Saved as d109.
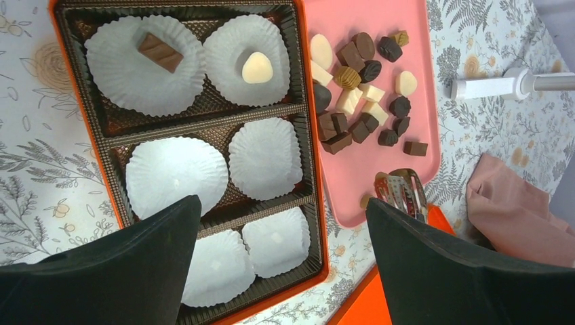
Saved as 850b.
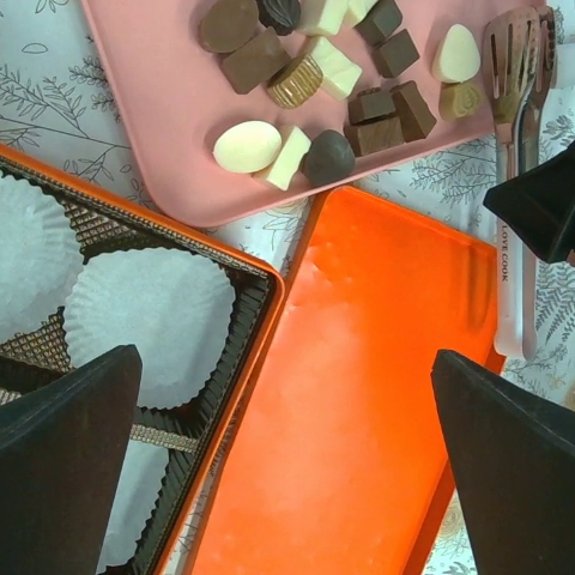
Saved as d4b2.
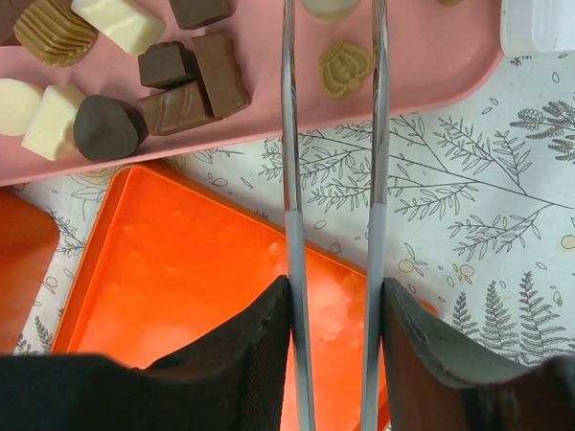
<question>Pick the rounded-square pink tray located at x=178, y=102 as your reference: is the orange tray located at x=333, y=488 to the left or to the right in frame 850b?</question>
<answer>Right</answer>
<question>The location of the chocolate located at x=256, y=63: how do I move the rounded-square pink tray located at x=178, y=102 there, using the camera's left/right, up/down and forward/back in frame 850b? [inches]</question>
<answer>1.7 inches to the right, 0.8 inches up, 0.1 inches back</answer>
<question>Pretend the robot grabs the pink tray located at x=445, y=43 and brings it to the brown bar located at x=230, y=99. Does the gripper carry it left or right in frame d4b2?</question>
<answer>Left</answer>
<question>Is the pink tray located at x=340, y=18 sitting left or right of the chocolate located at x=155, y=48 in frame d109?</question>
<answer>Right</answer>
